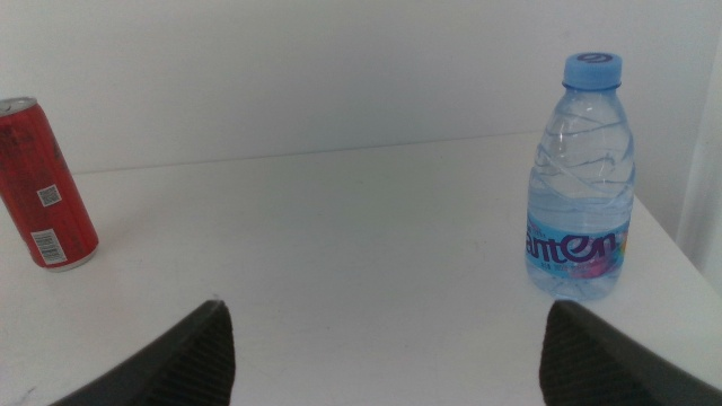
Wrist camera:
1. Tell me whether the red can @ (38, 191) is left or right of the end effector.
Going by the photo, left.
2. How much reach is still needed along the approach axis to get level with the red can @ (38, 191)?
About 29.9 centimetres, forward only.
